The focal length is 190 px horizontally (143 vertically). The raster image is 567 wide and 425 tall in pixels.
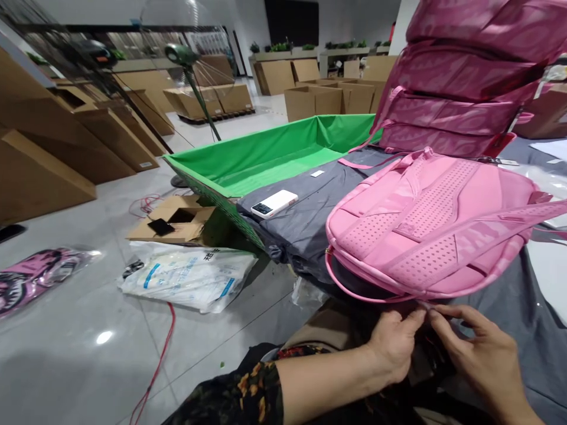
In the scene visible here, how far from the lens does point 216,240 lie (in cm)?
115.3

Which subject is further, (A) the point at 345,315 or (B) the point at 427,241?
(A) the point at 345,315

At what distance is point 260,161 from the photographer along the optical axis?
2.121 metres

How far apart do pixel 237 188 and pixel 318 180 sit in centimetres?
117.8

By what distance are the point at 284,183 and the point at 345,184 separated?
0.228 metres

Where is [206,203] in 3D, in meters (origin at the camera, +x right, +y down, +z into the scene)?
(-0.481, -0.074, 1.271)

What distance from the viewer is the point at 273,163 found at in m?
2.183

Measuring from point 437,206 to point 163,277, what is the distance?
4.280 feet

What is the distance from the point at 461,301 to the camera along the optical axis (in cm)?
31.4

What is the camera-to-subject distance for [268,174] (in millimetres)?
2058

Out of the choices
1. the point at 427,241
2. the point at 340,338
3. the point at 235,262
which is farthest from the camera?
the point at 235,262

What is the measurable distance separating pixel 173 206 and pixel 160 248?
34.8 cm

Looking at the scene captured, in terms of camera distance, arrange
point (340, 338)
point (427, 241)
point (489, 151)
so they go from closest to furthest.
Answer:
point (427, 241) < point (340, 338) < point (489, 151)

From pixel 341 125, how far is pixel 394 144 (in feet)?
4.518

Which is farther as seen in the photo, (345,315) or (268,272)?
(268,272)

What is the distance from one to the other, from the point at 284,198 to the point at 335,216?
25.1 centimetres

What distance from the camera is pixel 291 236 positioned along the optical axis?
49.2 centimetres

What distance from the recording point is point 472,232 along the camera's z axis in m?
0.268

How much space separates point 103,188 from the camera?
96.72 inches

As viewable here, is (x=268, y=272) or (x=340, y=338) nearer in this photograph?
(x=340, y=338)

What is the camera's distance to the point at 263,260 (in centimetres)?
119.8

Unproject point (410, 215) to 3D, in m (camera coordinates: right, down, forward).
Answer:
(0.257, 0.008, 0.344)

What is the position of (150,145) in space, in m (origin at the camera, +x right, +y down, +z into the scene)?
(-1.627, -1.112, 2.569)
